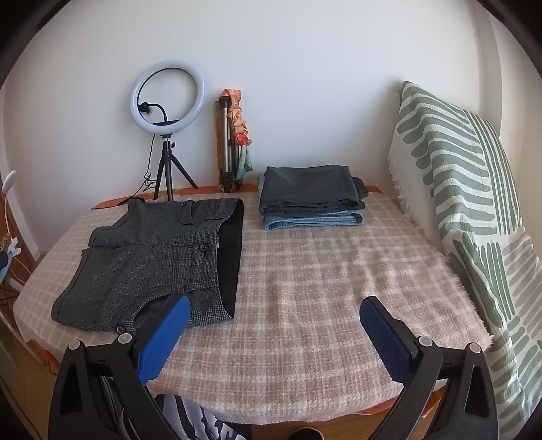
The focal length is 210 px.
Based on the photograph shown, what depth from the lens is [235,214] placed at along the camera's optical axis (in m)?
0.508

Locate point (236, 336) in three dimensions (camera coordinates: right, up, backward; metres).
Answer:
(-0.049, -0.142, -0.261)

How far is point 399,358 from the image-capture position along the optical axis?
59mm

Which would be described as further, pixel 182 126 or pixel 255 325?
pixel 182 126

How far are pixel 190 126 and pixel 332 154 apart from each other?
48.5 cm

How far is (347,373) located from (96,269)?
19.65 inches

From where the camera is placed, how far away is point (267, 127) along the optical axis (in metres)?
0.600

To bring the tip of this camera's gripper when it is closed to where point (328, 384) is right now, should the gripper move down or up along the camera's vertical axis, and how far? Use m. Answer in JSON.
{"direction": "down", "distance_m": 0.148}

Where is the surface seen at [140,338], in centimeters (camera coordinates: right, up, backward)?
(-5.2, -4.1, -6.2)

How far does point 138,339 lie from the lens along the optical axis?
6.1cm

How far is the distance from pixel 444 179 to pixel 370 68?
1.396ft

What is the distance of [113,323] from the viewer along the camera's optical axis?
231mm

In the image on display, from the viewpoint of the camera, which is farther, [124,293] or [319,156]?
[319,156]

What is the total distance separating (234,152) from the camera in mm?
589

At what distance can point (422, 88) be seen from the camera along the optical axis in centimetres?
41.8

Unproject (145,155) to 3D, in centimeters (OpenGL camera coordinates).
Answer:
(-47.5, 29.3, -63.3)

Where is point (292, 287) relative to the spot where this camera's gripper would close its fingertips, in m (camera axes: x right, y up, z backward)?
(0.032, -0.052, -0.204)

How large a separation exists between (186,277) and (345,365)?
0.947ft

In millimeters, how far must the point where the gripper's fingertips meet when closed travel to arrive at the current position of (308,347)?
171

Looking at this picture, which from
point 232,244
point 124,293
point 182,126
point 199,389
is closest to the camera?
point 199,389

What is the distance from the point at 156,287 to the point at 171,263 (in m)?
0.059

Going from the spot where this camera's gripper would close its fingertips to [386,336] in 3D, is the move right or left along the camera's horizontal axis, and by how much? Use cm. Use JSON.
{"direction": "right", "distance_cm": 4.8}

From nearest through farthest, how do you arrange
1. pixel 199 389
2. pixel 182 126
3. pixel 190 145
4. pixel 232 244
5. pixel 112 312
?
pixel 199 389 < pixel 112 312 < pixel 232 244 < pixel 182 126 < pixel 190 145

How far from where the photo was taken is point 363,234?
451 millimetres

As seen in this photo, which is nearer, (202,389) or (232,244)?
(202,389)

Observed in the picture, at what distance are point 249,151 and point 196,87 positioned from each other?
0.936 ft

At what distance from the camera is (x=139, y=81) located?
0.410 m
